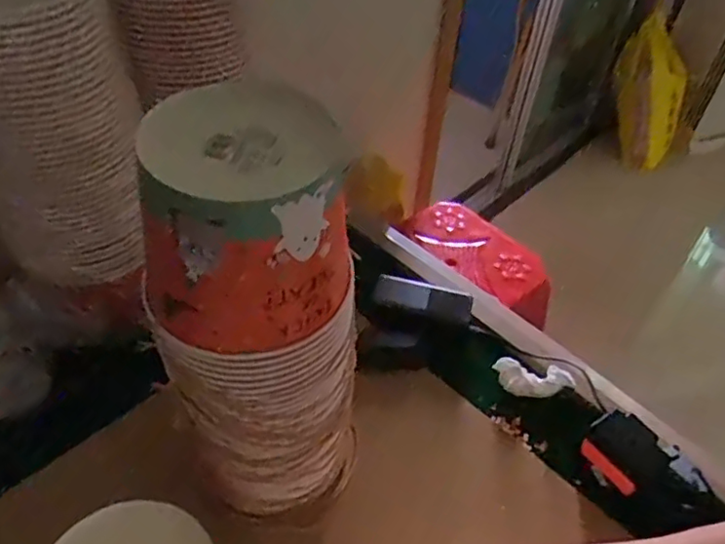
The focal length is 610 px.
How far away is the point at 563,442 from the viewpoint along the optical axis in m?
0.681

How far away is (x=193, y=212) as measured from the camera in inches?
13.95

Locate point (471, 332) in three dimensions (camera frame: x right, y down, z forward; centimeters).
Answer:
(13.7, 7.7, 76.9)

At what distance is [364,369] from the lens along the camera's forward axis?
744 millimetres

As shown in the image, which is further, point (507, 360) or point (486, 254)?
point (486, 254)

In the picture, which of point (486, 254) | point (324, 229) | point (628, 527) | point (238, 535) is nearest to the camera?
point (324, 229)

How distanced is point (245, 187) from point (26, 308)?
1.414 ft

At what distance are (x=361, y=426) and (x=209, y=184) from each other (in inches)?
17.90

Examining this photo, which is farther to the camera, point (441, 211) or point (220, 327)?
point (441, 211)

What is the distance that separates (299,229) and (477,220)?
81.8 centimetres

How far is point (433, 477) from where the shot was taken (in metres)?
0.722

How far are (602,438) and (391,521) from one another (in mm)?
260

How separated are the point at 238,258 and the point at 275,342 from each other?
8.3cm

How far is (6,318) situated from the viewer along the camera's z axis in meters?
0.654

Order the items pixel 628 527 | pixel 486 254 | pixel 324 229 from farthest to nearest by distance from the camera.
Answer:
pixel 486 254
pixel 628 527
pixel 324 229

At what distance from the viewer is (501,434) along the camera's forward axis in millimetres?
706

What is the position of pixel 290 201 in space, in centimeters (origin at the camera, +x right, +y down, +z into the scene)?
(-4.3, -4.2, 36.2)

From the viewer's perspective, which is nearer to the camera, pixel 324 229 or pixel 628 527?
pixel 324 229

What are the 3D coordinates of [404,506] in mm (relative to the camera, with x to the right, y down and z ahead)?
(50, 278, 722)

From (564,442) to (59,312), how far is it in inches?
22.78

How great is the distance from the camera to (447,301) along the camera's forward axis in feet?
2.567

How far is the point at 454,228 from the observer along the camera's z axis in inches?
46.19

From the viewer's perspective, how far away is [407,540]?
28.08 inches
